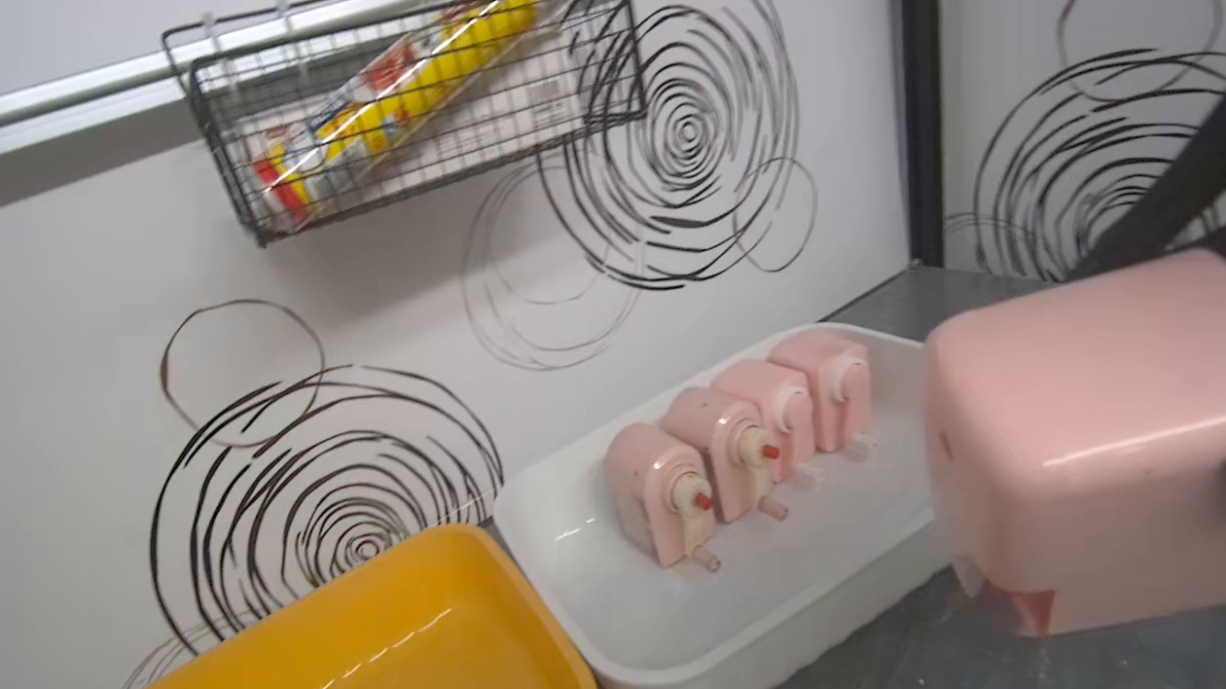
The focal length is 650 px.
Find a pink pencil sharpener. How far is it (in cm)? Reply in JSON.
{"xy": [1102, 387], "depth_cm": 14.0}
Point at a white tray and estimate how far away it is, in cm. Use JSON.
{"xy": [662, 639], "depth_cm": 43.8}
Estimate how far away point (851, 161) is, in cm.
77.7
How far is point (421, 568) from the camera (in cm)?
50.3
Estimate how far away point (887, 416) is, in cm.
55.2
